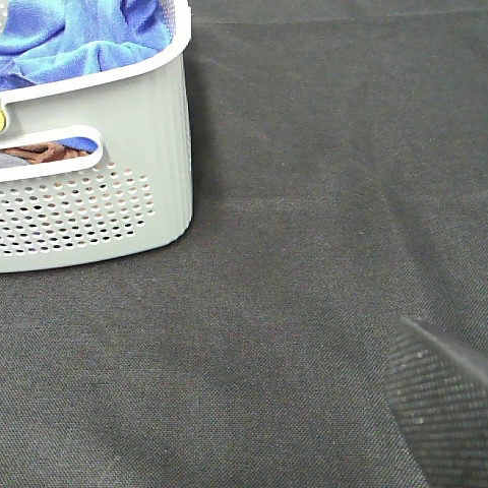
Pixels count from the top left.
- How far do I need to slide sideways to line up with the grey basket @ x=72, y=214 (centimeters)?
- Left 9 cm.
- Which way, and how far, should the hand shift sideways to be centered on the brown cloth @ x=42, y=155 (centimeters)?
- Left 13 cm.
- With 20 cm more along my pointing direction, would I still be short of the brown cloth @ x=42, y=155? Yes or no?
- Yes.
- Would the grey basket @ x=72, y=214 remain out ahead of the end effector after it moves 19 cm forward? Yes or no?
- Yes.
